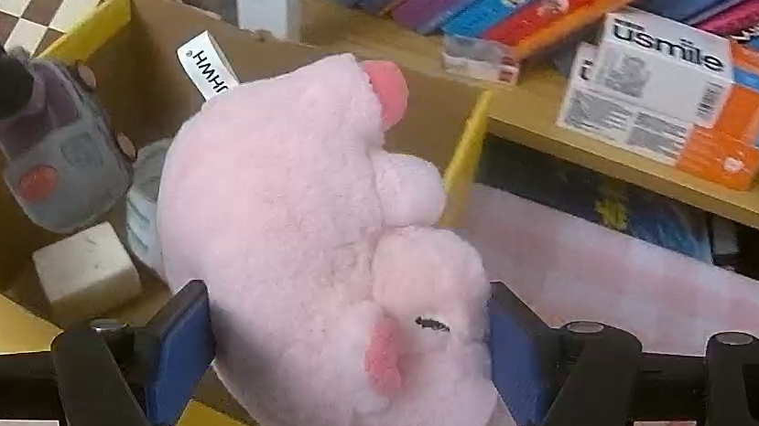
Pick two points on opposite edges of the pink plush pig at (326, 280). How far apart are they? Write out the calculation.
Real size ≈ 5.1 cm
Opposite edges: (214, 328), (448, 228)
Apparent size = sqrt((448 - 214)^2 + (328 - 228)^2) = 254 px
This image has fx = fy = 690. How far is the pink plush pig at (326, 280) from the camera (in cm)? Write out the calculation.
Depth = focal length * real size / apparent size = 690 * 5.1 / 254 = 13.9 cm
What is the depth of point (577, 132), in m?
0.440
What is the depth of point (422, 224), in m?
0.143
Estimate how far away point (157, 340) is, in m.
0.101
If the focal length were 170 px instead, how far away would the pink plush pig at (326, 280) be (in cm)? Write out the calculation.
Depth = focal length * real size / apparent size = 170 * 5.1 / 254 = 3.4 cm
